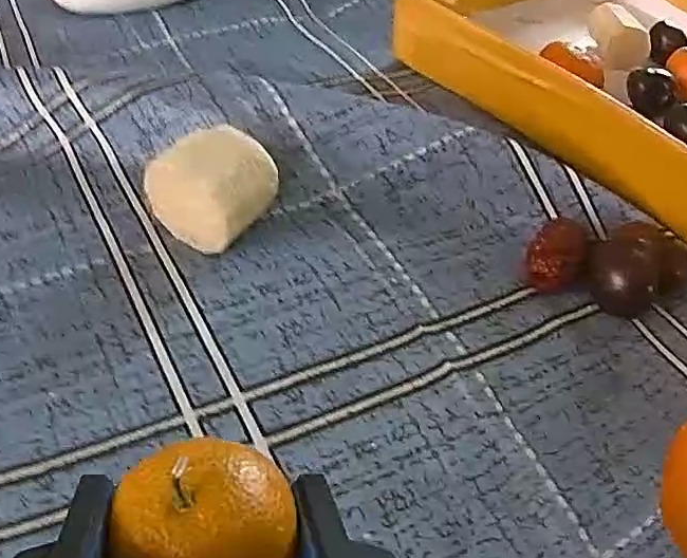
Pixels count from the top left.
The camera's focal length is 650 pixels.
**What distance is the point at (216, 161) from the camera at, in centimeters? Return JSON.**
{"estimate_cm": 20.8}

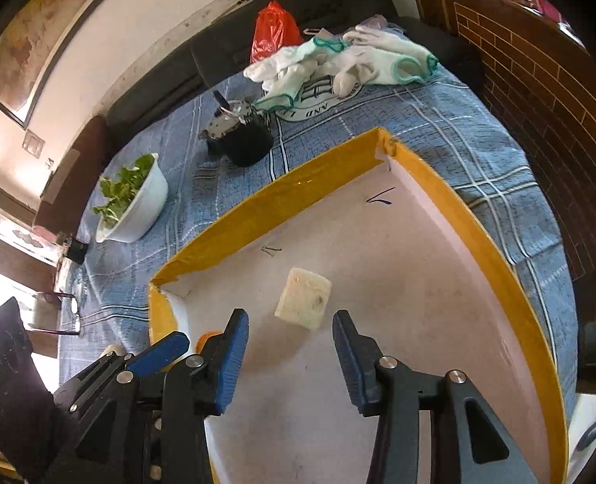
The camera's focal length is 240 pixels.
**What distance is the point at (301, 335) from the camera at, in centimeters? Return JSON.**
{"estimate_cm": 15.5}

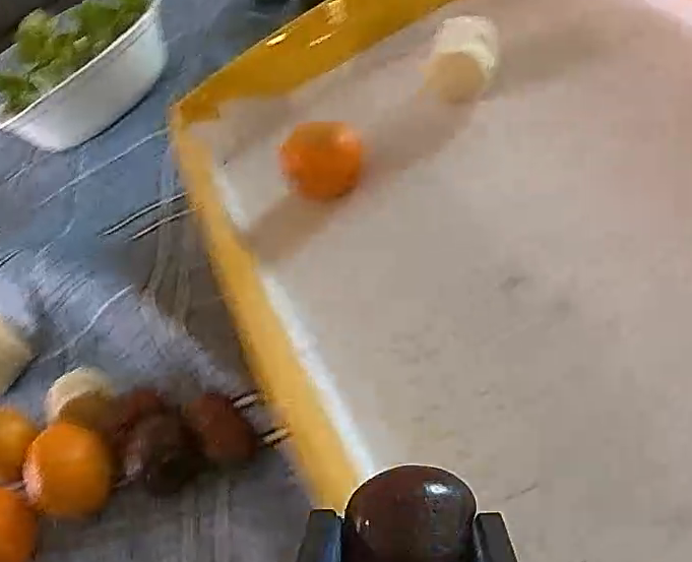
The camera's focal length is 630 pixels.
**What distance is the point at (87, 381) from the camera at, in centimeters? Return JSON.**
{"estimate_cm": 23.9}

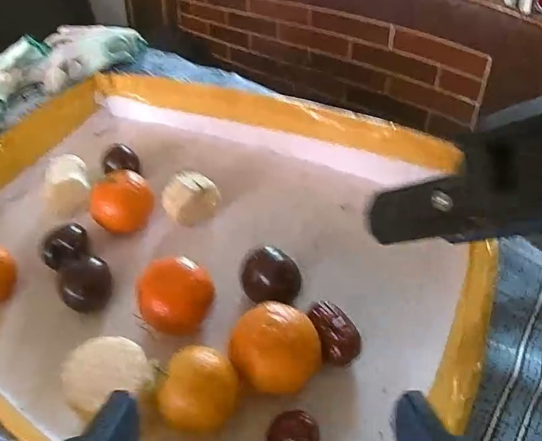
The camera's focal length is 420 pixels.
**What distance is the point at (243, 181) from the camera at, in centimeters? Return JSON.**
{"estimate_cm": 26.8}

